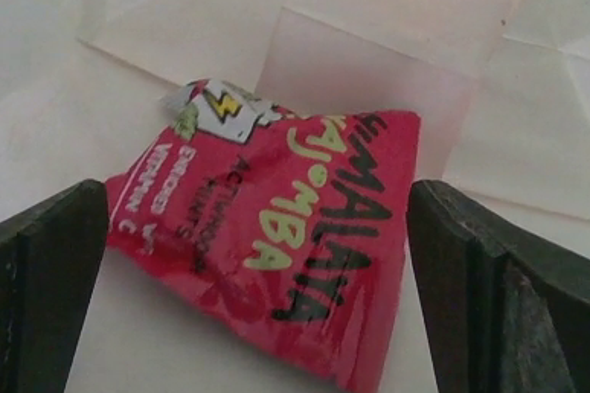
In the approach direction, what's the distance between the fingertips and the red foil snack packet at x=261, y=209?
Answer: That'd be 1.4 centimetres.
